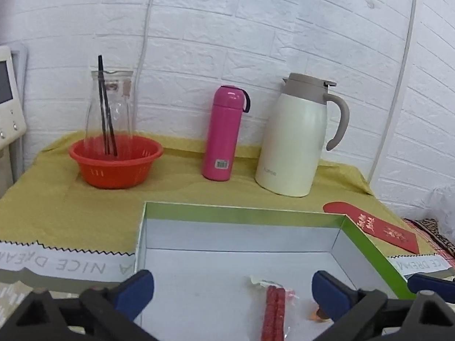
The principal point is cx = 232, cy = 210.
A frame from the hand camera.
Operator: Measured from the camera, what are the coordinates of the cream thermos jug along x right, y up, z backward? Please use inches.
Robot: 4.5, 5.9, -20.9
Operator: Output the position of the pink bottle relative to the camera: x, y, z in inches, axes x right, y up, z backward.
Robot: -0.6, 8.5, -20.0
